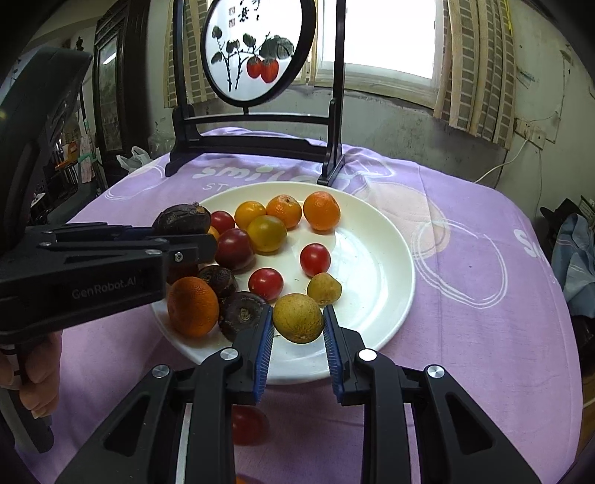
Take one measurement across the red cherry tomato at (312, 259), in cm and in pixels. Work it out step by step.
True size ≈ 2.7 cm
Endpoints: (301, 264), (329, 253)
Size in the image = √((329 - 301)² + (264 - 253)²) = 30 px
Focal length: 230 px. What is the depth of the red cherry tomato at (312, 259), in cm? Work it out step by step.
Depth = focal length · true size / size in the image = 230 · 2.7 / 30 = 20.7 cm
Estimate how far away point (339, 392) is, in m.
0.065
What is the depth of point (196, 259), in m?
0.122
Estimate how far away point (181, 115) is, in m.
0.387
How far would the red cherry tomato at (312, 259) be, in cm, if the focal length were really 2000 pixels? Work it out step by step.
Depth = focal length · true size / size in the image = 2000 · 2.7 / 30 = 180.0 cm
